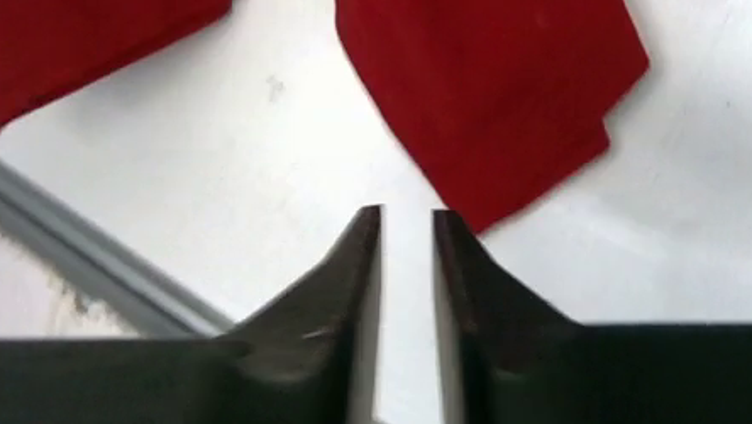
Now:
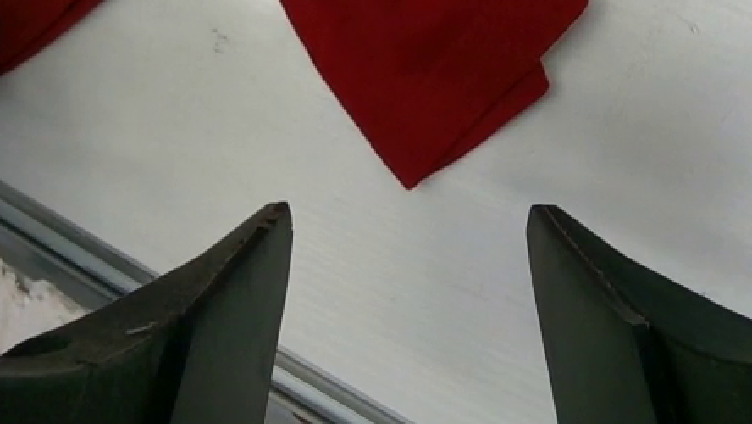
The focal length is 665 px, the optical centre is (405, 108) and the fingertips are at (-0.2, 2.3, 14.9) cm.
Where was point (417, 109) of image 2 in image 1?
[484, 162]
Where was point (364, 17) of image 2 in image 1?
[431, 77]
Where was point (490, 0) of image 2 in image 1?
[554, 62]
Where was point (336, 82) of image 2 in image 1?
[405, 135]
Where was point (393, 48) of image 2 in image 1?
[460, 106]
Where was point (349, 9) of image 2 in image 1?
[416, 69]
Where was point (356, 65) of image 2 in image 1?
[423, 120]
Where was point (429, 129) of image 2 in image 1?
[495, 181]
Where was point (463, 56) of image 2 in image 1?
[528, 114]
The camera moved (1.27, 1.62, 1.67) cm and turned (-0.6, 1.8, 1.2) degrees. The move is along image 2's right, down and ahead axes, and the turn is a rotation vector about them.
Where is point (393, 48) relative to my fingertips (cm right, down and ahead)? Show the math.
In image 1: (460, 106)
Lens distortion: small
With the camera's turn undone = (460, 106) rotated by (0.6, -1.8, -1.2) degrees = (439, 98)
Shift in y = 98 - 48 = 50 px
Pixels from centre = 98 - 108 = -10 px
Depth = (focal length × move down - pixels from centre × move ahead) / shift = (665 × 1.62 - (-10) × 1.67) / 50 = (1077.3 - (-16.7)) / 50 = 1094 / 50 = 21.9 cm
Right of the camera = (x - centre x) × depth / focal length = (393 - 405) × 21.9 / 665 = -0.4 cm
Down from the camera = (y - centre y) × depth / focal length = (48 - 108) × 21.9 / 665 = -2.0 cm
From the fingertips = (right, down, depth) - fingertips = (-0.4, -2.0, 21.9) - (-0.2, 2.3, 14.9) = (-0.2, -4.3, 7.0) cm
Between the fingers? no
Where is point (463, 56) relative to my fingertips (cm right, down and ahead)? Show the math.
In image 1: (528, 114)
Lens distortion: small
With the camera's turn undone = (528, 114) rotated by (0.6, -1.8, -1.2) degrees = (507, 105)
Shift in y = 105 - 56 = 49 px
Pixels from centre = 105 - 108 = -3 px
Depth = (focal length × move down - pixels from centre × move ahead) / shift = (665 × 1.62 - (-3) × 1.67) / 49 = (1077.3 - (-5.01)) / 49 = 1082.31 / 49 = 22.1 cm
Right of the camera = (x - centre x) × depth / focal length = (463 - 405) × 22.1 / 665 = 1.9 cm
Down from the camera = (y - centre y) × depth / focal length = (56 - 108) × 22.1 / 665 = -1.7 cm
From the fingertips = (right, down, depth) - fingertips = (1.9, -1.7, 22.1) - (-0.2, 2.3, 14.9) = (2.1, -4.0, 7.2) cm
Between the fingers? no
